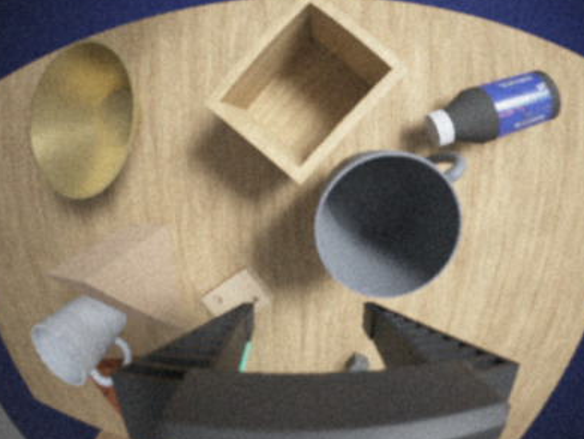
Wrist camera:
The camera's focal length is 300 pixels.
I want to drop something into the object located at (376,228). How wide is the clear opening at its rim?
0.09 m.
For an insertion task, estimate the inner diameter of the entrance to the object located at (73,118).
0.14 m.
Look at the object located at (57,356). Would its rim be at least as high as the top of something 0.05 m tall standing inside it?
Yep.
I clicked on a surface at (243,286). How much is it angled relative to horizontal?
0°.
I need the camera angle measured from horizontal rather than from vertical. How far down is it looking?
74°.
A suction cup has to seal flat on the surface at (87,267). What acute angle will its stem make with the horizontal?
0°.
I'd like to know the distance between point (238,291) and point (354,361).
0.15 m.
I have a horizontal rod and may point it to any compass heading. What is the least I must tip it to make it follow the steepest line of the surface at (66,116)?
60°.
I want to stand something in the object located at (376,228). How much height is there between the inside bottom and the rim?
0.11 m.
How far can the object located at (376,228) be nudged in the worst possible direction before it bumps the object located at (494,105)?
0.01 m.
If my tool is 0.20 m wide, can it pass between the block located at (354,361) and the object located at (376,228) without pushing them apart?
Nope.
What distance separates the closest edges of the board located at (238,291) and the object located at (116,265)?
0.04 m.
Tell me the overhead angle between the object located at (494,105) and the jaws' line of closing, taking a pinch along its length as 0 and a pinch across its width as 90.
24°.
